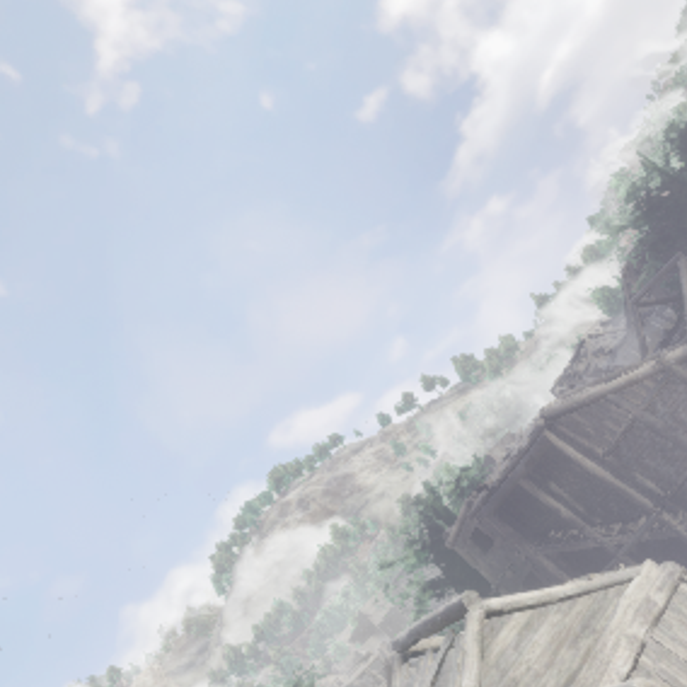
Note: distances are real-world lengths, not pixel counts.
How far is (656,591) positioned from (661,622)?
27.8 inches

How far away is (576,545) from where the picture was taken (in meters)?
33.1

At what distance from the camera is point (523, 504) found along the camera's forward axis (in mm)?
36190

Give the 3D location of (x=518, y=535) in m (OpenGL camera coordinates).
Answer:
(7.47, -8.31, -34.18)

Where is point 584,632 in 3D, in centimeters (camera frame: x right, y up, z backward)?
(530, -644, -1777)

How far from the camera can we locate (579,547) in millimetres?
33031

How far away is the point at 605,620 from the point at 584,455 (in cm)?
1756

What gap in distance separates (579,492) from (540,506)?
6.10ft

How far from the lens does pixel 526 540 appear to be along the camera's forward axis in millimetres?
34079

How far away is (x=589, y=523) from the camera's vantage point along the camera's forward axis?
115 ft

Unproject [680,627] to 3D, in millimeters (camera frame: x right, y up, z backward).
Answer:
(7587, -6446, -18257)

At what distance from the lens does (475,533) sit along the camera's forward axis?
37.8 m

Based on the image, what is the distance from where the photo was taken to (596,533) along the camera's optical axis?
32735 mm

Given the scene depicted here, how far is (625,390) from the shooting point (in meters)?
34.3

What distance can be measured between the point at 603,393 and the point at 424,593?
14880 mm

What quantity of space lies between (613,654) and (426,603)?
2480 cm

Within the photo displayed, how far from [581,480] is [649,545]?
3692 mm

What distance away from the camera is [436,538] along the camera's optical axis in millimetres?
46391
